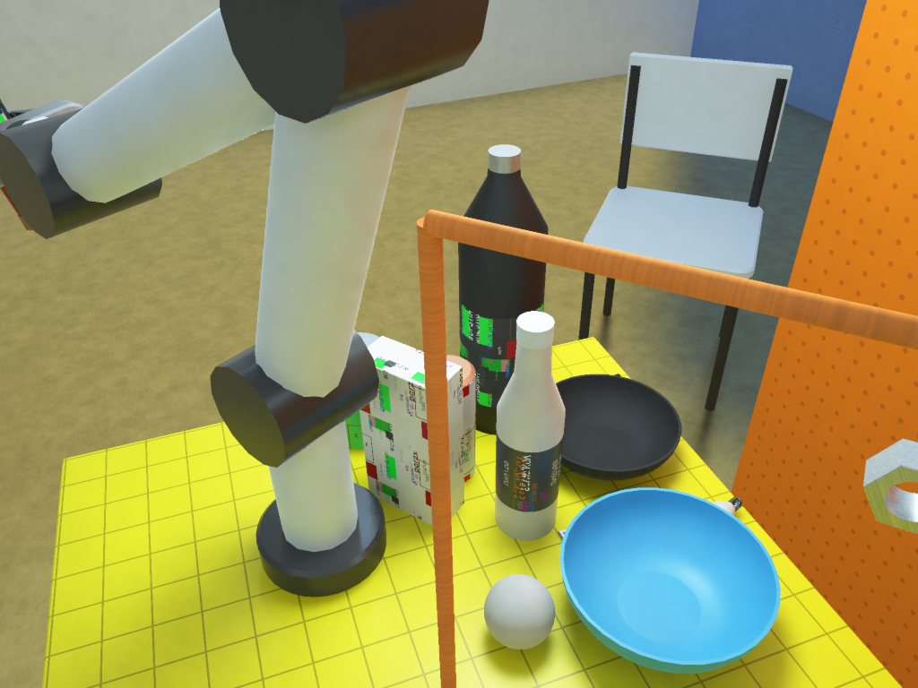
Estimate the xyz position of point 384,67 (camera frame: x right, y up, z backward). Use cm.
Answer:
(-3.4, 12.7, -35.1)

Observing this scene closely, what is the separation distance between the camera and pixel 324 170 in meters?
0.41

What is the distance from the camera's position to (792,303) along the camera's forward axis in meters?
0.22

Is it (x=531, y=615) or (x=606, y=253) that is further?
(x=531, y=615)

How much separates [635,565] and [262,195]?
3015 mm

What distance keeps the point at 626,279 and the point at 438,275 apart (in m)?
0.07

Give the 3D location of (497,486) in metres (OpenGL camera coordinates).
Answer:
(0.036, -0.133, -0.710)

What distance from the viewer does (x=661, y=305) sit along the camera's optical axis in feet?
8.59

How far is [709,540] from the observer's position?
0.69 metres

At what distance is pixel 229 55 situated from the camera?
0.40 metres

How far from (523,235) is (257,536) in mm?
528

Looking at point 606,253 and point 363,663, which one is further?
point 363,663

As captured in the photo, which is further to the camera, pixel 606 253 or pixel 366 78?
pixel 366 78

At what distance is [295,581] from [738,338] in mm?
2086

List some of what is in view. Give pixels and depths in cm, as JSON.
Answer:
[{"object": "box", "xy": [407, 431], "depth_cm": 68.6}, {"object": "bowl", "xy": [669, 580], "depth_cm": 68.2}]

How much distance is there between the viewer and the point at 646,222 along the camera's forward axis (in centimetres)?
212.3

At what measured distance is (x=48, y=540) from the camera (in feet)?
5.99

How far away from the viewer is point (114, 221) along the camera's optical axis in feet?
10.52
